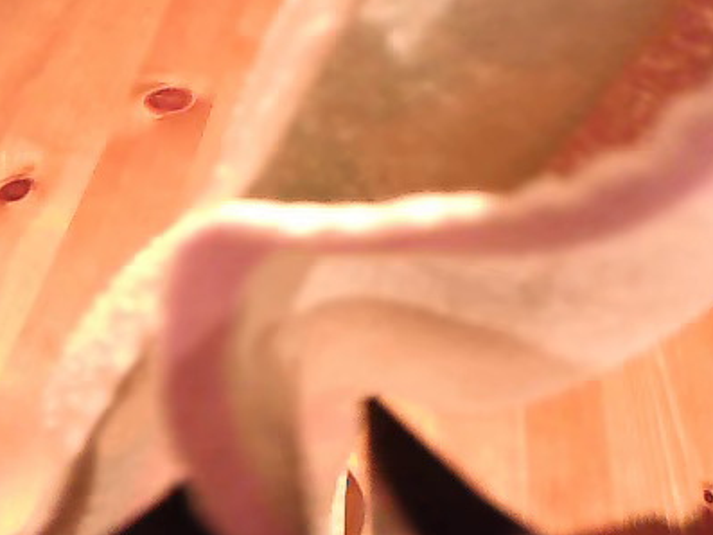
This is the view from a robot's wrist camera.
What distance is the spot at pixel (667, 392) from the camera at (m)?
That's 0.446 meters.
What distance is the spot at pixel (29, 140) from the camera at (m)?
That's 0.401 meters.
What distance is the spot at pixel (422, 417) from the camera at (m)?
That's 0.383 meters.
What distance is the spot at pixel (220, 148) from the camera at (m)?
That's 0.444 meters.
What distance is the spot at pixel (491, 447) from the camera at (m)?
That's 0.386 meters.
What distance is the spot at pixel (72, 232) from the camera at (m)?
That's 0.378 meters.
